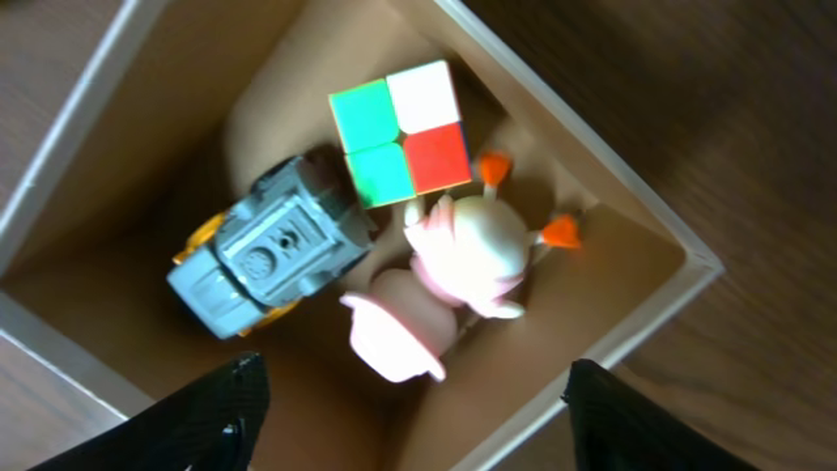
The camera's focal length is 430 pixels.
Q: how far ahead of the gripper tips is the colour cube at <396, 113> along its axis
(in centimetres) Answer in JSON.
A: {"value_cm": 10.4}
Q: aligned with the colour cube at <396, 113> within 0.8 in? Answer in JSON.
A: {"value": false}
